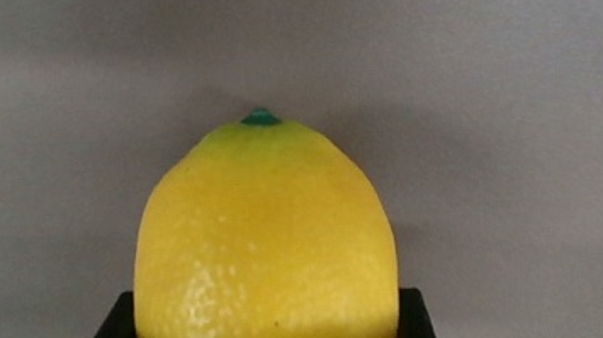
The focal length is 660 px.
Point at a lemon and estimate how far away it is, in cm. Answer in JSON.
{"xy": [265, 248], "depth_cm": 13.0}
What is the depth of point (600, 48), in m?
0.178
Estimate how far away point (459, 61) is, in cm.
18.0
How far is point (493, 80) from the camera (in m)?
0.181
